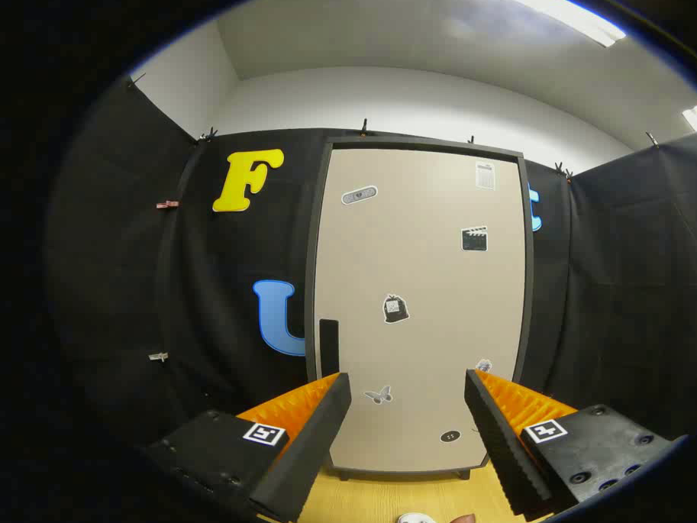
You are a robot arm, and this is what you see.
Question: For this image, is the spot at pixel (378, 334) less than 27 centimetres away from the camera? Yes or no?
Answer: No.

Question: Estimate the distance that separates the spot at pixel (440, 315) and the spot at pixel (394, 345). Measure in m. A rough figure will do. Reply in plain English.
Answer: The real-world distance between the spot at pixel (440, 315) and the spot at pixel (394, 345) is approximately 0.09 metres.

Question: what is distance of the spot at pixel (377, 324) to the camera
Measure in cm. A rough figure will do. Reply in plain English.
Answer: The distance from the camera to the spot at pixel (377, 324) is 37 centimetres.

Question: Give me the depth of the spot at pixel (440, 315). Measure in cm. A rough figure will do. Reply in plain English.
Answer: From the viewpoint of this photo, the spot at pixel (440, 315) is 35 centimetres away.

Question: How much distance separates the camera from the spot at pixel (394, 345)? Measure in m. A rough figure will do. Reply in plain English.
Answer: The distance from the camera to the spot at pixel (394, 345) is 0.36 metres.

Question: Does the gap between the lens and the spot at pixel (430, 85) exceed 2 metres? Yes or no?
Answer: No.

